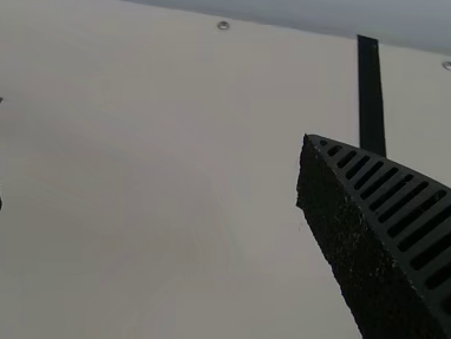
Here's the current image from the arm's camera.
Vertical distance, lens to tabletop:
12.9 in.
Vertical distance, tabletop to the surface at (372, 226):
10.1 in.
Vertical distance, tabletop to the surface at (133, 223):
0.0 in.
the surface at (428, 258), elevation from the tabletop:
10.2 in.
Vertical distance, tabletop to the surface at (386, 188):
10.0 in.
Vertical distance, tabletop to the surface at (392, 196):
10.0 in.
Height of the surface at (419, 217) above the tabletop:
10.1 in.
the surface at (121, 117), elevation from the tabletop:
0.0 in.
